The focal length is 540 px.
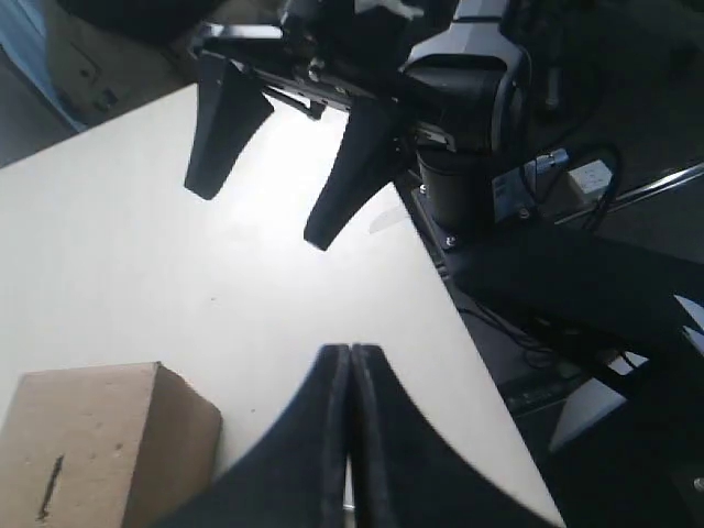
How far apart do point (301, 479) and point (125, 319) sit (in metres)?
0.580

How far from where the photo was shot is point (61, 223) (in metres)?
0.719

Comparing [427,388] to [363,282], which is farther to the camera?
[363,282]

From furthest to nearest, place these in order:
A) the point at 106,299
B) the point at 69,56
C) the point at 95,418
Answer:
the point at 69,56, the point at 106,299, the point at 95,418

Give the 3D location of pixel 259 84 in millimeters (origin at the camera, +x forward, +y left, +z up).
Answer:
(310, 52, 89)

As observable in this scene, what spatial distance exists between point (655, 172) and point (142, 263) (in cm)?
128.7

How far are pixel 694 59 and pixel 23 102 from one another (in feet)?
5.651

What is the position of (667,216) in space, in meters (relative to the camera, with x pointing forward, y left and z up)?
(1.308, -0.758, 0.056)

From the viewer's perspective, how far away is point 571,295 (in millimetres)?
460

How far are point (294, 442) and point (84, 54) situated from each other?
45.51 inches

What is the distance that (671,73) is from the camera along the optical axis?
154.6cm

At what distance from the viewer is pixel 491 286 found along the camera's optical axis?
1.558 feet

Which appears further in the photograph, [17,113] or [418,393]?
[17,113]

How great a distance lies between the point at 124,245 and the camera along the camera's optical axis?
660 mm

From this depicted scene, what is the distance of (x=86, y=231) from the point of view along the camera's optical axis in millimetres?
695

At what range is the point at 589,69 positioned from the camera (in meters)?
1.643

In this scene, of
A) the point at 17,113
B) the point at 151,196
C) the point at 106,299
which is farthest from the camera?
the point at 17,113

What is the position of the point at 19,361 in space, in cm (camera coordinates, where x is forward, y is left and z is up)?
(60.6, 36.6, -13.5)

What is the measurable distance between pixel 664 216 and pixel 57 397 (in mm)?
1331

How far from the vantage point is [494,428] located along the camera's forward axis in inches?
16.58

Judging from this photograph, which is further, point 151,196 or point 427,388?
point 151,196

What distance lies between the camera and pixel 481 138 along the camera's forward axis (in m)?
0.397

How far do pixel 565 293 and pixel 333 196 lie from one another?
0.289m
